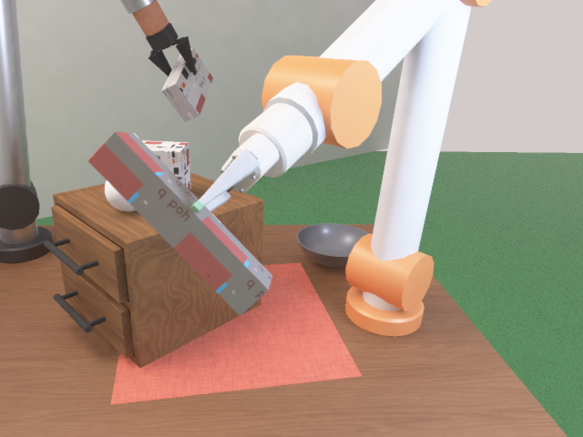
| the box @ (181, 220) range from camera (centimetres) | 39.7 |
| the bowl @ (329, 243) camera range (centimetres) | 105.8 |
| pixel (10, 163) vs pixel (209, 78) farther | pixel (209, 78) |
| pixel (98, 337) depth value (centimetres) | 70.7 |
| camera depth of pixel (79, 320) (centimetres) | 64.8 |
